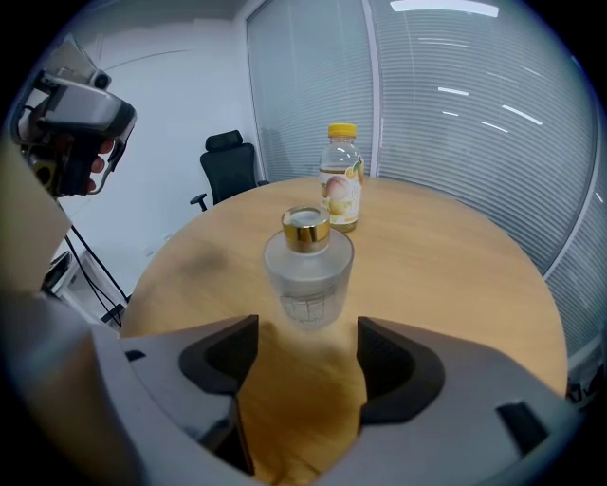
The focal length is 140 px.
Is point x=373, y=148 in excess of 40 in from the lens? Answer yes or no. No.
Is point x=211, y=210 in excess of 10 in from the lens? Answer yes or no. Yes.
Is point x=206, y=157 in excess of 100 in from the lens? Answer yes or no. No.
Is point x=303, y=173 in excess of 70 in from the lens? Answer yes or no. No.
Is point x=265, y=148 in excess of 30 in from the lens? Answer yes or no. Yes.
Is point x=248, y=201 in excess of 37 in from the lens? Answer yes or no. No.
